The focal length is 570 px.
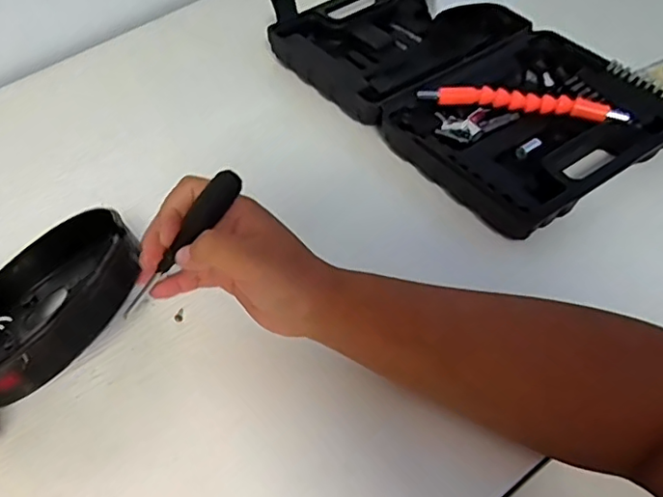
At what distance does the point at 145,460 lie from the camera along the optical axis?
349mm

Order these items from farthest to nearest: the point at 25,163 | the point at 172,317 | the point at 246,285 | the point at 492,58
the point at 492,58 → the point at 25,163 → the point at 172,317 → the point at 246,285

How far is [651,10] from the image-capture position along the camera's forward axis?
943 millimetres

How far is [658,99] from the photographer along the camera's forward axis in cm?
56.7

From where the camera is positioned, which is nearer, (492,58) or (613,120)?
(613,120)

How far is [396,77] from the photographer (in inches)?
24.01

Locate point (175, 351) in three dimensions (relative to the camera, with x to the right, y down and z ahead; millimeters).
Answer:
(-116, 76, 400)

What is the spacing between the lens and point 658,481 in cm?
33.1

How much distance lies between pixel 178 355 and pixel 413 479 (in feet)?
0.59

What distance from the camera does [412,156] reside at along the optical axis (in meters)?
0.53

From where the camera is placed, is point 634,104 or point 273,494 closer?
point 273,494

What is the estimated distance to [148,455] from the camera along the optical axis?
1.151ft

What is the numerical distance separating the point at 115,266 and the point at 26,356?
71mm

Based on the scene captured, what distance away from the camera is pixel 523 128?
558mm

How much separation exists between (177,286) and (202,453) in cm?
11.2

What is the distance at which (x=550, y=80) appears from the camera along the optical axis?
0.61 meters

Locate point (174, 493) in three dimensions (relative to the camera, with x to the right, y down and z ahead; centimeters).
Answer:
(-10.1, 15.7, 33.9)

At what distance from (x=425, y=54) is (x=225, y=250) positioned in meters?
0.40

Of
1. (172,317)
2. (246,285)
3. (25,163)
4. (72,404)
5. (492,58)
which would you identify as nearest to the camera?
(246,285)

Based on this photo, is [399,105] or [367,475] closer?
[367,475]

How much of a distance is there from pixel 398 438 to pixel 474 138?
30.5cm

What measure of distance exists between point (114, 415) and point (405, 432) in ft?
0.64

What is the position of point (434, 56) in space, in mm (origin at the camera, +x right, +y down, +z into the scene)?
(98, -190, 635)
